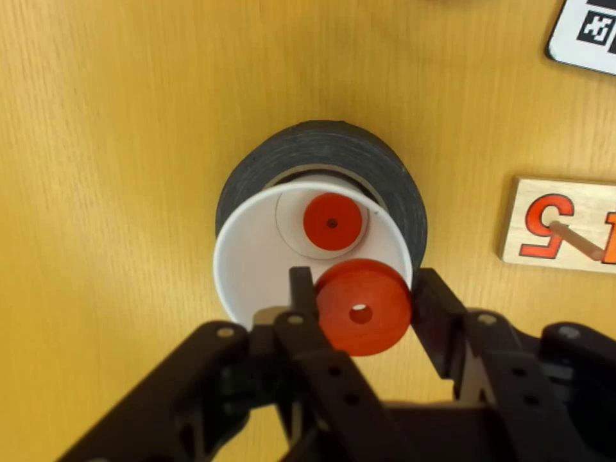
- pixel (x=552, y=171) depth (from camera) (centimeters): 29.6
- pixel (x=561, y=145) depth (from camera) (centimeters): 29.1
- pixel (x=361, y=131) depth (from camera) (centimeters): 27.6
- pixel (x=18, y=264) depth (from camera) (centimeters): 34.9
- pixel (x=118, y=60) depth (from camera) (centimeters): 29.6
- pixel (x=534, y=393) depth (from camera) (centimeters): 9.3
